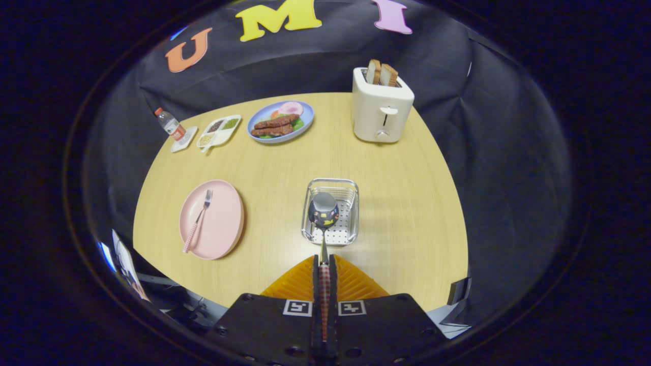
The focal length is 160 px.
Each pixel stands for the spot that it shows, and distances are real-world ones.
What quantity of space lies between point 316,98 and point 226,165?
0.412 m

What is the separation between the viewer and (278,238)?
0.298 m

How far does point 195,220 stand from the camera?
11.58 inches

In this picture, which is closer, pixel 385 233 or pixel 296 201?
pixel 385 233

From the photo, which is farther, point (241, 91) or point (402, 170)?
point (241, 91)

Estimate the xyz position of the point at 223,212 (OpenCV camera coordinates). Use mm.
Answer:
(-243, 69, 313)

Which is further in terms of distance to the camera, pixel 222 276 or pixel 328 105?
pixel 328 105

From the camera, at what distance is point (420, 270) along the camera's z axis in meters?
0.248

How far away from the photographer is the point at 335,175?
0.363 m

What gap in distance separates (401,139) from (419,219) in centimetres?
25.7

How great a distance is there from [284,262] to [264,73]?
78.1 cm

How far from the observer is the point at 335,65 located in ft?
1.619

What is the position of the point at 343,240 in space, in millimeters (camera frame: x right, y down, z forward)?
(24, 114, 284)

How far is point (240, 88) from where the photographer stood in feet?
1.770

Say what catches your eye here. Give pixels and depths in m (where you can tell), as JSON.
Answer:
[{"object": "pink plate", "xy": [226, 223], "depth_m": 0.300}, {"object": "spoon", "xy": [323, 214]}, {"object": "wire cutlery holder", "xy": [350, 192]}]

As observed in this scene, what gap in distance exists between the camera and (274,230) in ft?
1.002

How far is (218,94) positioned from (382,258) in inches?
38.37

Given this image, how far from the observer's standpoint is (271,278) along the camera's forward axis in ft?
0.836
